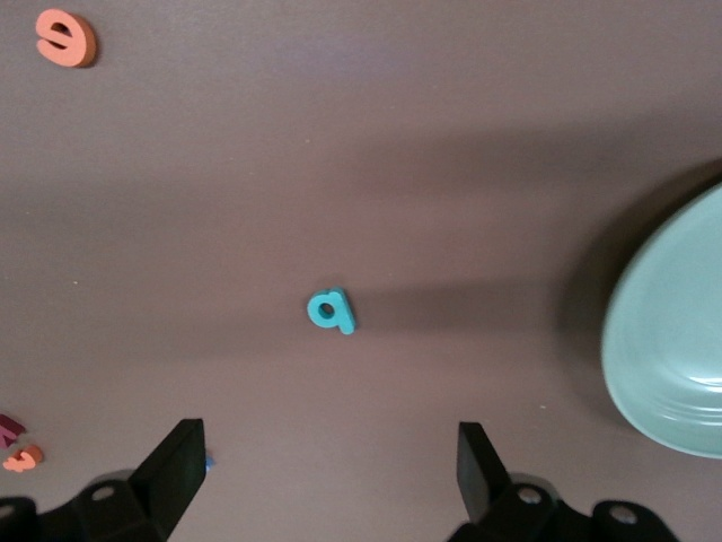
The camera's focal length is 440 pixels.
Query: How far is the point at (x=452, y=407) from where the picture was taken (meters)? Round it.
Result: 0.31 meters.
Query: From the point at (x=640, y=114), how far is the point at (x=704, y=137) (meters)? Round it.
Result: 0.04 meters.
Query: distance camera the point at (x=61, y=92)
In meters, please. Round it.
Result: 0.24 meters.
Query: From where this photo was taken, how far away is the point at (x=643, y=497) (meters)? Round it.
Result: 0.34 meters.
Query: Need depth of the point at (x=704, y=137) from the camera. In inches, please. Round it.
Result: 9 inches.
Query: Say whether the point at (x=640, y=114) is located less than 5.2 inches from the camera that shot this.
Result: No.
